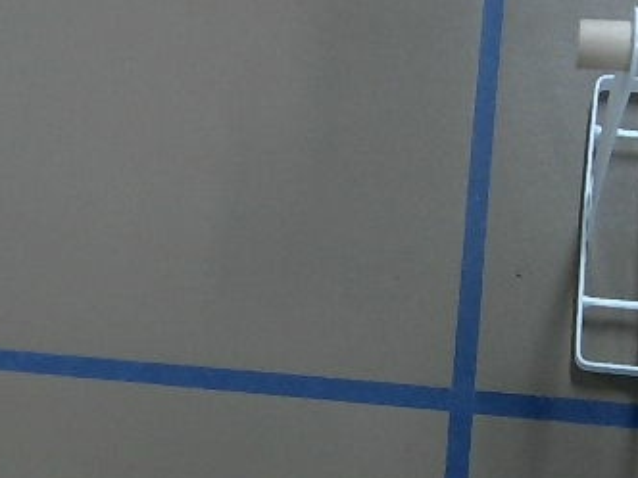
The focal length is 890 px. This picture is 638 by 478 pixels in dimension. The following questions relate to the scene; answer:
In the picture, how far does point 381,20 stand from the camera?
17.27 inches

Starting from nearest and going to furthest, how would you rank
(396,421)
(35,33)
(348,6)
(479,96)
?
(396,421) → (479,96) → (348,6) → (35,33)

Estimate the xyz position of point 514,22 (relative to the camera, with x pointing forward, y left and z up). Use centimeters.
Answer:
(42.2, -9.5, 10.5)

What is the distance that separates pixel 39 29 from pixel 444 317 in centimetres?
26.9

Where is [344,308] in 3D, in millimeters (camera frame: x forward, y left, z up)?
(404, -12, -31)

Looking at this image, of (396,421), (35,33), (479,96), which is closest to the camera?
(396,421)

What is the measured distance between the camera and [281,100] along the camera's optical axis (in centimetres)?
43.9

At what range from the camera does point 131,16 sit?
18.57 inches

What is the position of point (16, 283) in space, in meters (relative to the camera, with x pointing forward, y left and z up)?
(0.444, 0.147, -0.021)

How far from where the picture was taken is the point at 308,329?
1.329ft

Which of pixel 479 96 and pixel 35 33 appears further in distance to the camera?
pixel 35 33

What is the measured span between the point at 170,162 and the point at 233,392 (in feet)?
0.390

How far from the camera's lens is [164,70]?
458 mm

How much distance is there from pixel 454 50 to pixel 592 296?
136mm

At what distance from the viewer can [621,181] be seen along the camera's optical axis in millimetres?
387

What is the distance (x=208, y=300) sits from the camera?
1.376 feet

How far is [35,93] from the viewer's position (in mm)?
472

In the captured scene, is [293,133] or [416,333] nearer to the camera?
[416,333]

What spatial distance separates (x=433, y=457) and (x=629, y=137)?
164 millimetres

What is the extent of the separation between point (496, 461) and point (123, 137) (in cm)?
23.9

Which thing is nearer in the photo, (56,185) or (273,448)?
(273,448)

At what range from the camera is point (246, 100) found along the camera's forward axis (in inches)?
17.45

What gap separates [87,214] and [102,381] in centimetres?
8.3
